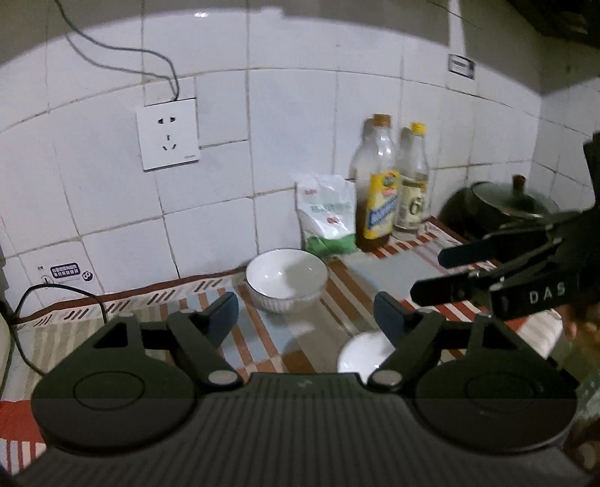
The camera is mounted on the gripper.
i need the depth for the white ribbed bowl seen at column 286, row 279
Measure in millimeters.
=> It's roughly 441 mm from the lens.
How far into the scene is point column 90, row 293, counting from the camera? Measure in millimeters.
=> Maybe 385 mm.
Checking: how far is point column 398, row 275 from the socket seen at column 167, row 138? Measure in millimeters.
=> Estimated: 441 mm.
